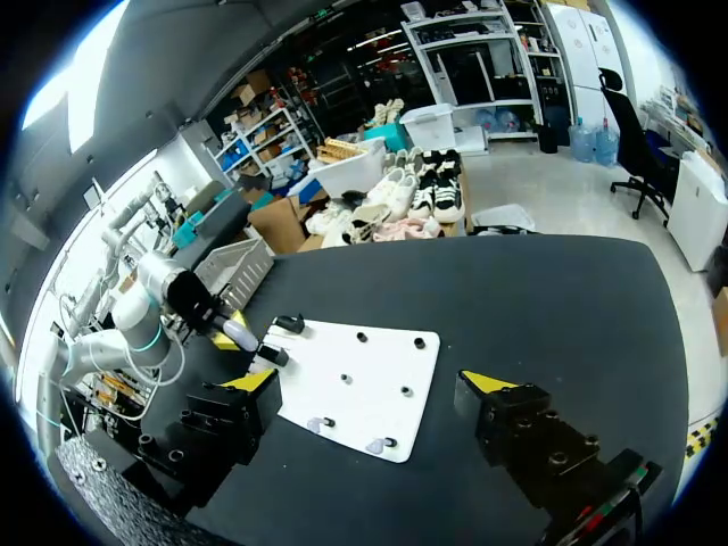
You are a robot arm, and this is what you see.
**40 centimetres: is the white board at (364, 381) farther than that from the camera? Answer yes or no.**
No

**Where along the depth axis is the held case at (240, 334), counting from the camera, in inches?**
That's 11.3 inches.

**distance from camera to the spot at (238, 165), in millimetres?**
3907 millimetres, roughly.

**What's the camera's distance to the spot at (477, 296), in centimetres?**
About 29.8 centimetres from the camera.

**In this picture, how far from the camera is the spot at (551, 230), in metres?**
Maybe 1.218 metres.

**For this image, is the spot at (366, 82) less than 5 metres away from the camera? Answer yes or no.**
Yes

